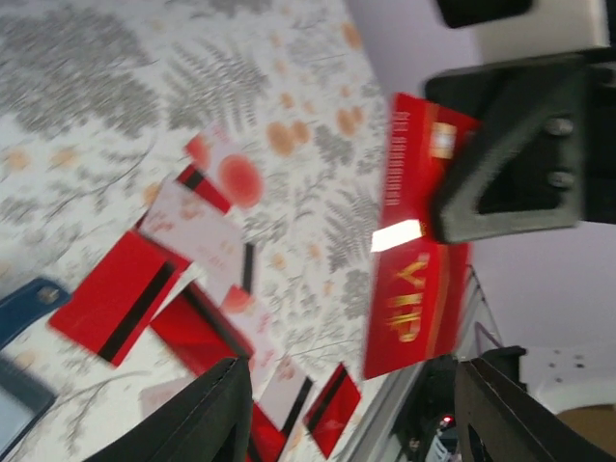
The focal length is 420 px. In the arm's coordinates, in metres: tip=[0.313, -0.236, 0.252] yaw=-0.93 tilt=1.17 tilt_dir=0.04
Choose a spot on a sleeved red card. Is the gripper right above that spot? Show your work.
Sleeved red card: at (190, 326)
Going straight down, the gripper lands at: (19, 403)
Error right in the picture: about 0.101 m
Error up in the picture: about 0.060 m
Picture right, in the arm's axes = (cos(yaw), sin(yaw)) = (cos(-0.93), sin(-0.93)) = (0.598, -0.802)
Picture up, in the arm's axes = (-sin(yaw), cos(yaw)) = (0.802, 0.598)
Move = error right * picture right + error up * picture up = 0.101 * (0.598, -0.802) + 0.060 * (0.802, 0.598) = (0.109, -0.045) m
Target = tip + move = (0.313, -0.236) + (0.109, -0.045) = (0.422, -0.281) m
Length of the move = sqrt(0.109^2 + (-0.045)^2) = 0.118 m
Lined up (within 0.02 m)? 0.118 >= 0.02, so no
